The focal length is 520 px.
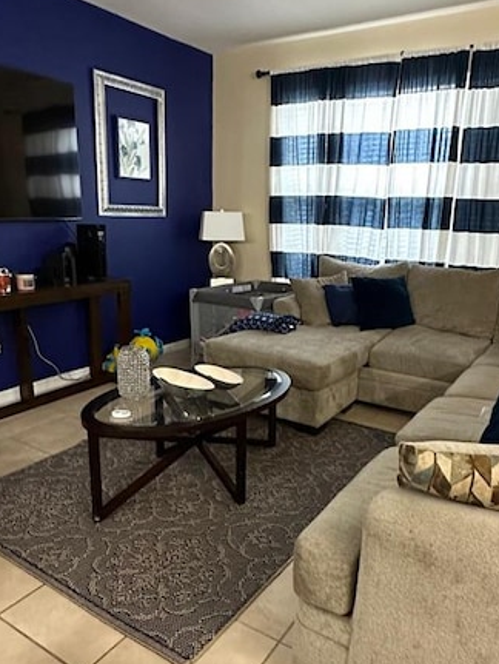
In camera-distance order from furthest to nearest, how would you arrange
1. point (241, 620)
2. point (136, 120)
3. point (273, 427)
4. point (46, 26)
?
point (136, 120)
point (46, 26)
point (273, 427)
point (241, 620)

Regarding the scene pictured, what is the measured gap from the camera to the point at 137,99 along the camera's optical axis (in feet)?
13.5

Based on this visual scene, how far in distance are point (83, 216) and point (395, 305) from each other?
229cm

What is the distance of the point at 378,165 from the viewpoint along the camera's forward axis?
13.2ft

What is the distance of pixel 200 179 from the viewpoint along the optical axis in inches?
191

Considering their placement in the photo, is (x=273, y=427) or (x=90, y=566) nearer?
(x=90, y=566)

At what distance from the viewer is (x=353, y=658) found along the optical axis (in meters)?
1.25

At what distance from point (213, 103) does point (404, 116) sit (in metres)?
1.85

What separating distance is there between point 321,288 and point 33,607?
261 centimetres

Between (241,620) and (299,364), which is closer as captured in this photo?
(241,620)

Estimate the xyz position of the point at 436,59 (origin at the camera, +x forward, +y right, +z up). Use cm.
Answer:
(365, 132, 190)

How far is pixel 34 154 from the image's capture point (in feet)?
11.0

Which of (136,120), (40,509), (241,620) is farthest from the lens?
(136,120)

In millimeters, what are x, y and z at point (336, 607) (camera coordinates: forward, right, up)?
(1270, 218, -685)

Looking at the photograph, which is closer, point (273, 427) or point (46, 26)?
point (273, 427)

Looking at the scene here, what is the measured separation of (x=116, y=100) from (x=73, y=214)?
98 cm

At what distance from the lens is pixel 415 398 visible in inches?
122

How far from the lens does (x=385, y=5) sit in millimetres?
3525

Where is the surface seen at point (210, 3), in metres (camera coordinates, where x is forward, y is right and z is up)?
(3.56, -0.26, 2.20)

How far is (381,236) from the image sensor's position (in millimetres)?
4069

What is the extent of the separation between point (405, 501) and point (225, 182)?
13.8 ft

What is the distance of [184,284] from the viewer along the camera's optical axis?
4830 mm

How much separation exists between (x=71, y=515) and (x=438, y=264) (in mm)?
3021
